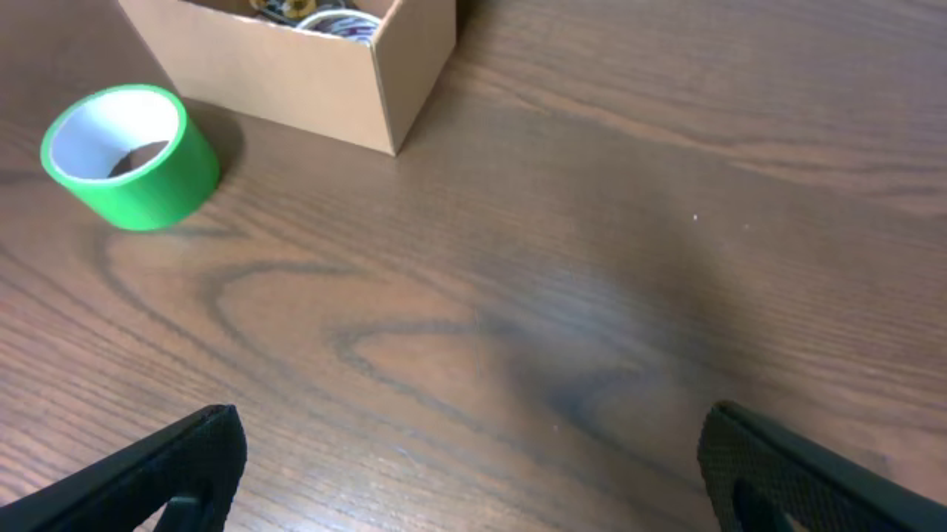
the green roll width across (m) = 0.099
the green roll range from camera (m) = 0.338
